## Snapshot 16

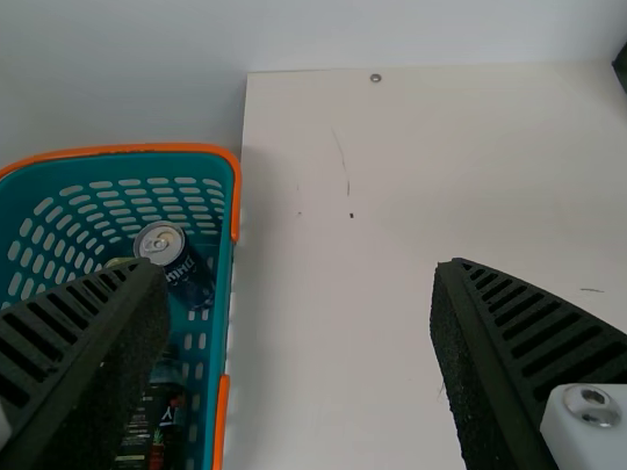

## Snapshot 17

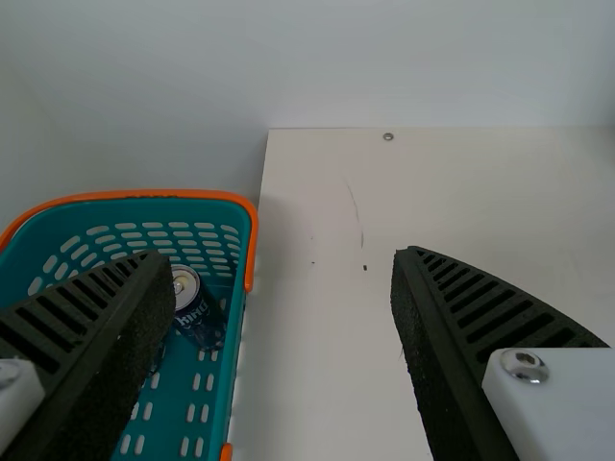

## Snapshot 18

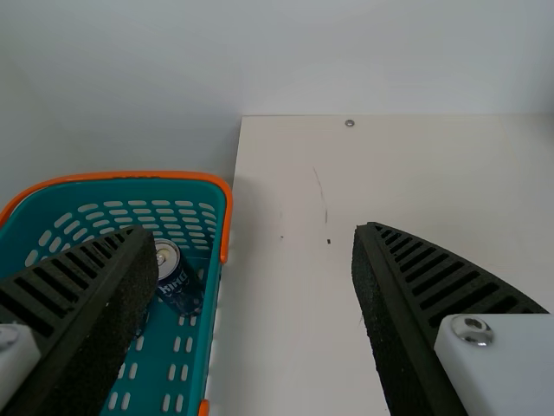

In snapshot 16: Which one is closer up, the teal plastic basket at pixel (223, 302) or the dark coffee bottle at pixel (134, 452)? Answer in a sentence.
The teal plastic basket is closest.
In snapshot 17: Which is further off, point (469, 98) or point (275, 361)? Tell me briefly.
Looks like point (469, 98).
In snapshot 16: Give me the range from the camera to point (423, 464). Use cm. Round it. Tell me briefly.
Looks like 39 cm.
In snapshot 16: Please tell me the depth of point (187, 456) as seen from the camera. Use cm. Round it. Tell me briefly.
53 cm from the camera.
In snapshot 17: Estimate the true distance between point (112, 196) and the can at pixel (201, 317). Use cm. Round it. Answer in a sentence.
It comes to 18 cm.
